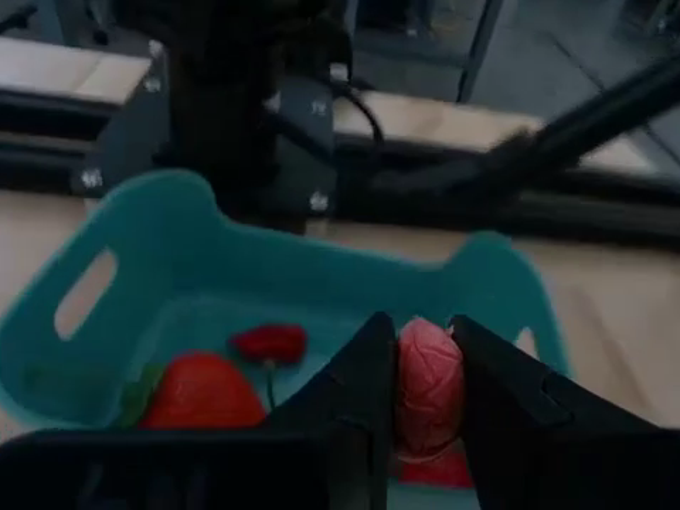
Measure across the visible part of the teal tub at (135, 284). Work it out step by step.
Real size ≈ 15.5 cm
Edges: (5, 312), (522, 258)
Apparent size = sqrt((522 - 5)^2 + (312 - 258)^2) = 520 px
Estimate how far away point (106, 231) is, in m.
0.155
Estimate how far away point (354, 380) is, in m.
0.072
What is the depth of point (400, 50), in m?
2.015
